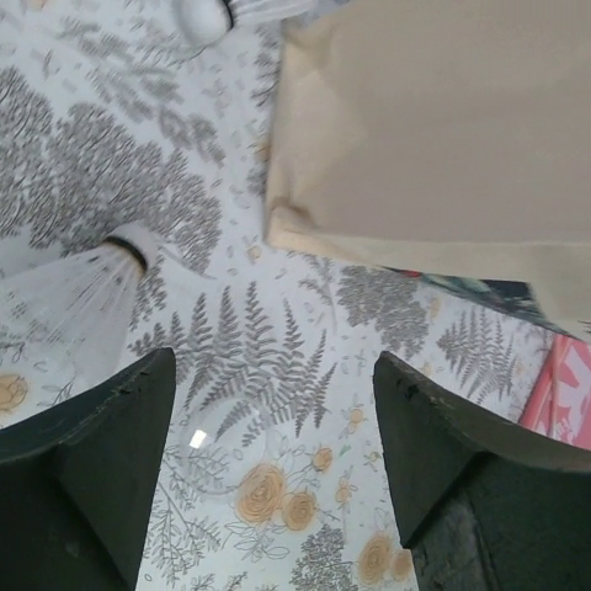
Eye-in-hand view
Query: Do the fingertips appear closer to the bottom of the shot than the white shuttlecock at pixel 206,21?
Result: yes
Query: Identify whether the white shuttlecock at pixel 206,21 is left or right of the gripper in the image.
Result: left
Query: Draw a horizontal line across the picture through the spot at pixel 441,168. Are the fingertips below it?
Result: yes
